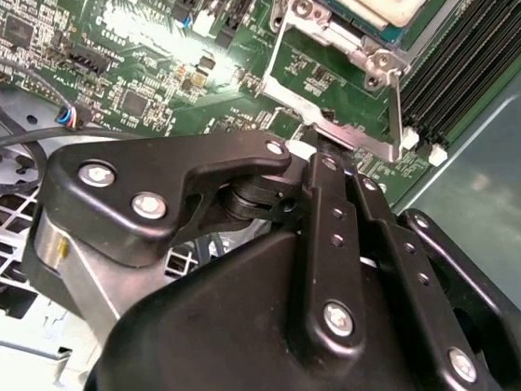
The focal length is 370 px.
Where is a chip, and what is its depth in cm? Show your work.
Location: (17, 31)
Opposite edges: (15, 46), (21, 19)
Size in pixels = √((21 − 15)² + (46 − 19)²) = 28 px
Real size ≈ 1.3 cm
Depth = focal length × real size / size in pixels = 370 × 1.3 / 28 = 17.2 cm
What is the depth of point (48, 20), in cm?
16.9
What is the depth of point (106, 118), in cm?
19.6
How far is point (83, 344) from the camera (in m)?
0.166
